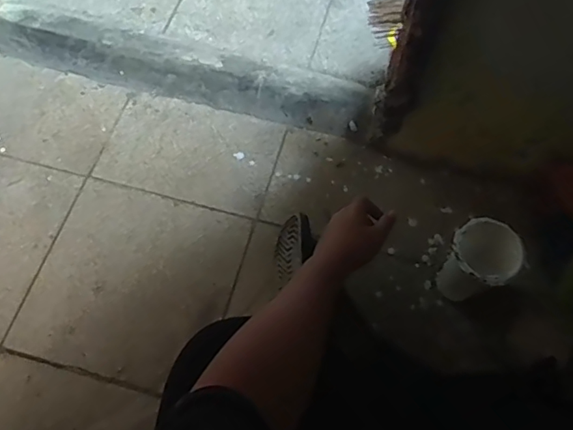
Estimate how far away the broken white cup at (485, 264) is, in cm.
74.4
